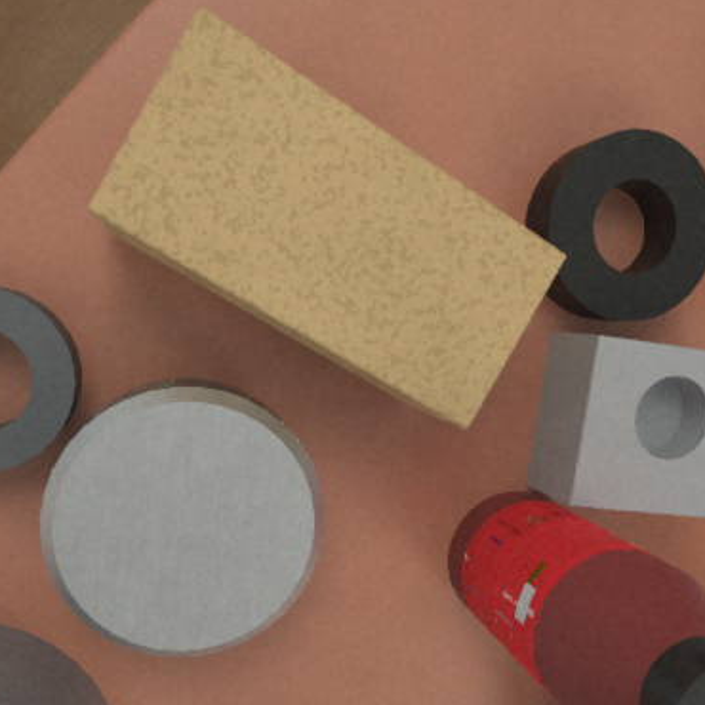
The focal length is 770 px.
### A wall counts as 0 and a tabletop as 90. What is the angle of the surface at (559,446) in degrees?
0 deg

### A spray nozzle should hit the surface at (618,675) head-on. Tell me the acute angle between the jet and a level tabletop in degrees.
28 deg

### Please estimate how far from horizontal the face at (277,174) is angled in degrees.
0 deg

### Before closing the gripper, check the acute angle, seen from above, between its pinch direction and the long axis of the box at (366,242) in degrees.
31 deg

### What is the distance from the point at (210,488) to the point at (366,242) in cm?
9 cm

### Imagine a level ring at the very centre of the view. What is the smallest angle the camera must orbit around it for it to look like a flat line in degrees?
77 deg

